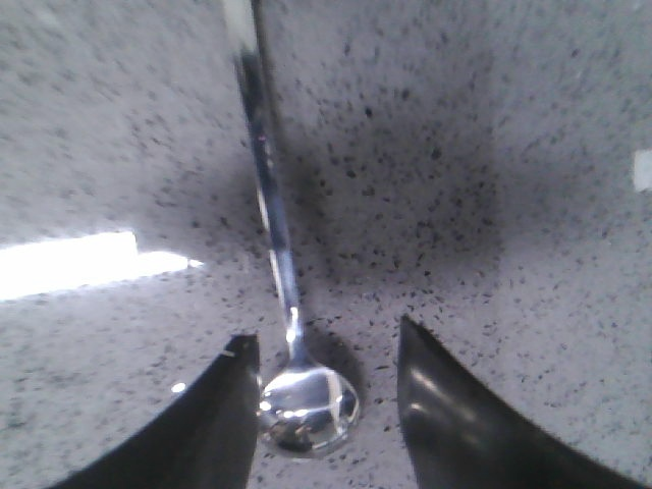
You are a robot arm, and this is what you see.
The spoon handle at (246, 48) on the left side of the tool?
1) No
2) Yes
2)
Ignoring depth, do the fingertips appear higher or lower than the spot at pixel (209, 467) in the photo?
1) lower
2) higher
2)
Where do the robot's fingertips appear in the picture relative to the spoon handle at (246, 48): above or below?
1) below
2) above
1)
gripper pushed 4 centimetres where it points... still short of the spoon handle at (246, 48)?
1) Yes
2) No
1)
